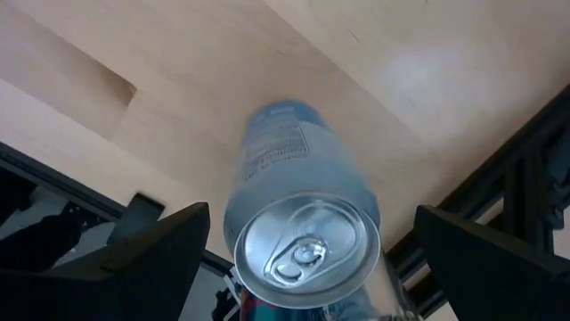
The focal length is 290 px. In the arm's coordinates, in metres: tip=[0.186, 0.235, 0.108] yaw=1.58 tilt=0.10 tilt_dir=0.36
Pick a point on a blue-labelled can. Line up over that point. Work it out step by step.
Blue-labelled can: pixel (303, 214)
Spot straight below the gripper: (313, 211)
Gap right in the image ≈ -0.004 m
Gap up in the image ≈ 0.003 m
Image right, in the arm's axes = (cos(yaw), sin(yaw)) = (cos(1.58), sin(1.58)) = (-0.009, 1.000)
Image up, in the arm's axes = (-sin(yaw), cos(yaw)) = (-1.000, -0.009)
Move = gap right * image right + gap up * image up = -0.004 * (-0.009, 1.000) + 0.003 * (-1.000, -0.009) = (-0.003, -0.004) m
New position = tip + move = (0.186, 0.235) + (-0.003, -0.004) = (0.183, 0.231) m
Length of the move = sqrt((-0.003)^2 + (-0.004)^2) = 0.005 m
Already lined up (within 0.02 m)? 0.005 < 0.02, so yes
